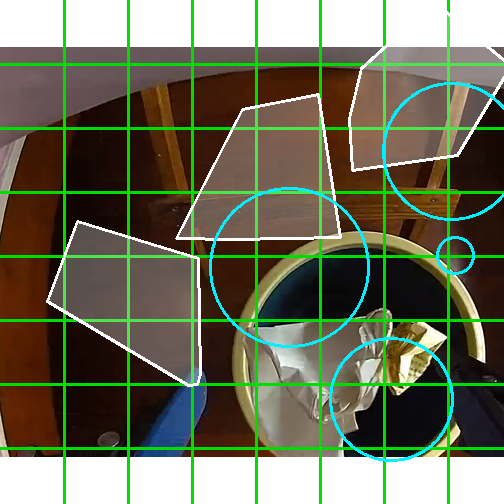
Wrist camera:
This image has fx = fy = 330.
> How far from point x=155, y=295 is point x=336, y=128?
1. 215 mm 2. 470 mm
2.
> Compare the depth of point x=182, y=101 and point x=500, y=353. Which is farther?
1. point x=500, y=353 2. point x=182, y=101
2.
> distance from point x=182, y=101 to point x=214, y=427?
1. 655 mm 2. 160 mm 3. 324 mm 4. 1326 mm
1.
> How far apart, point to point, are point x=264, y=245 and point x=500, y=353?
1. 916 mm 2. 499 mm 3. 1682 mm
2.
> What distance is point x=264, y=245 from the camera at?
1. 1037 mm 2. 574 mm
2.
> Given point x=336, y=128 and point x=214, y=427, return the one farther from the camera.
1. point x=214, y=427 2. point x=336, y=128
2.
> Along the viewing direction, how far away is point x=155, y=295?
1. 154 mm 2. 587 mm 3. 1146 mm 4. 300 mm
2.
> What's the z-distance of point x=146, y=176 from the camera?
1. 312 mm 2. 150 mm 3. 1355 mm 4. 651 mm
4.
